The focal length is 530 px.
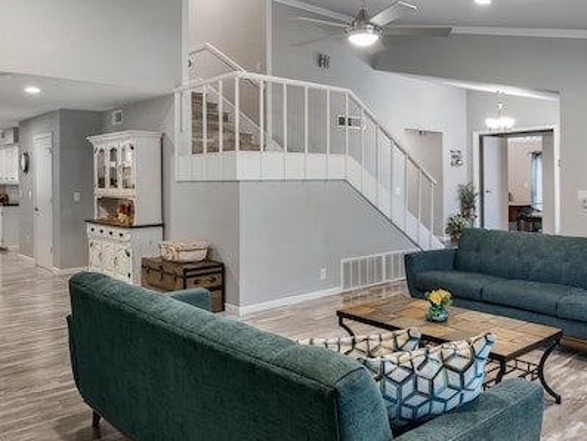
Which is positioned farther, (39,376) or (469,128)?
(469,128)

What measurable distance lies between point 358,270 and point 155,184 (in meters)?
2.77

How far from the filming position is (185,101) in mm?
6292

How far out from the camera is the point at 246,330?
1.89 m

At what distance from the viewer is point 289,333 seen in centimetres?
484

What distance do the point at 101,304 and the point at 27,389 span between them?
150cm

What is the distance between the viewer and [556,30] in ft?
19.9

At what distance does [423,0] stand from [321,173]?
2295 mm

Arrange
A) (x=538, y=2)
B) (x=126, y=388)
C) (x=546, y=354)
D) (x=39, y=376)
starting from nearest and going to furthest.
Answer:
(x=126, y=388) < (x=546, y=354) < (x=39, y=376) < (x=538, y=2)

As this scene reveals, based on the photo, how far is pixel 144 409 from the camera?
241 centimetres

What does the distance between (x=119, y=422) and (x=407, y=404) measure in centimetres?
158

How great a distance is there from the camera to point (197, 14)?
8591 millimetres

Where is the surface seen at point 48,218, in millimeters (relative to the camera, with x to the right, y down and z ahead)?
(-3798, -45, 8294)

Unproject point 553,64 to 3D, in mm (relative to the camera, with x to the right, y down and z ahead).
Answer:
(3116, -1868, 6152)

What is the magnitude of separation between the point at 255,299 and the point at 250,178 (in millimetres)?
1285

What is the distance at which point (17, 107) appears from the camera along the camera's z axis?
7.49 meters

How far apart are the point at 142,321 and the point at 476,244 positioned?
395 cm

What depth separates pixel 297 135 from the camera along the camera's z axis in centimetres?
759

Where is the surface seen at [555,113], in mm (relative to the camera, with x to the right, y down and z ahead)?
(4557, -1869, 8994)

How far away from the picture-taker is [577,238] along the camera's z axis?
4.74 m

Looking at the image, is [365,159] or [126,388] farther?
[365,159]

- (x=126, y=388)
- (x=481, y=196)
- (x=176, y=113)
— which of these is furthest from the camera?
(x=481, y=196)

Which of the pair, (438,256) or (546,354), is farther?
(438,256)
